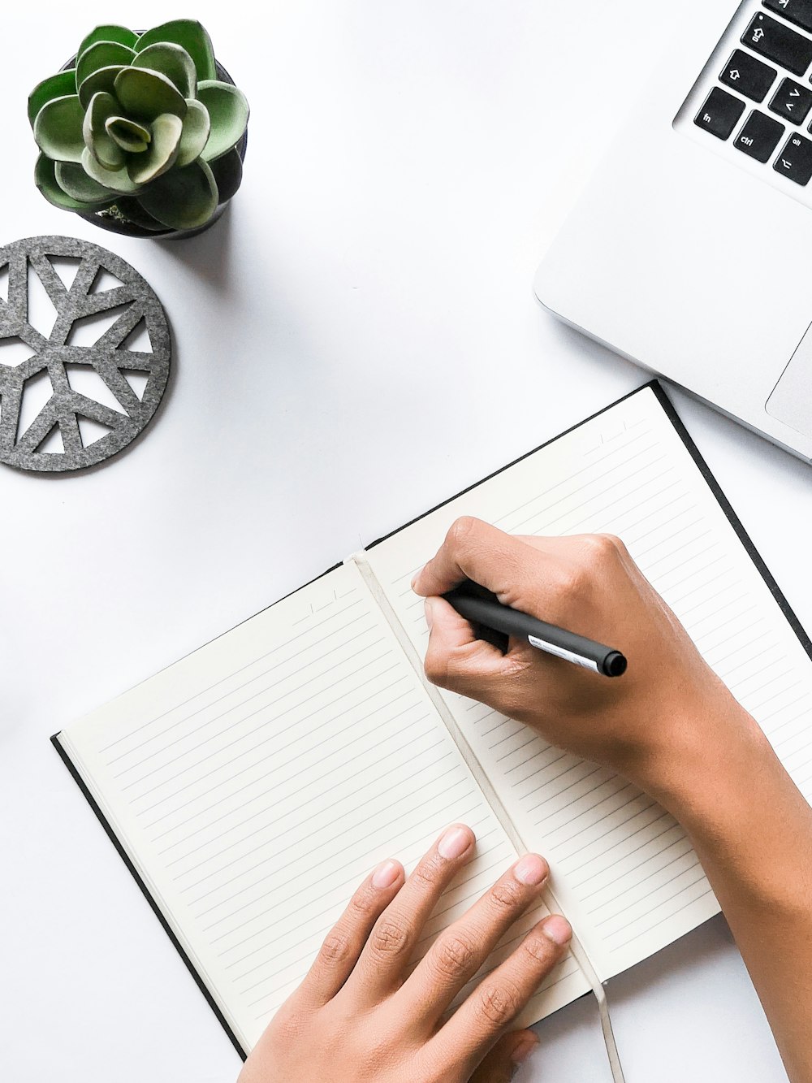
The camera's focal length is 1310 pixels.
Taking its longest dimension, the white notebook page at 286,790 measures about 23.3 cm.
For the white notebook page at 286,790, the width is 16.1 cm.
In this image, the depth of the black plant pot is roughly 50.9 cm.
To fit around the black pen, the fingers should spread 1.0 cm.
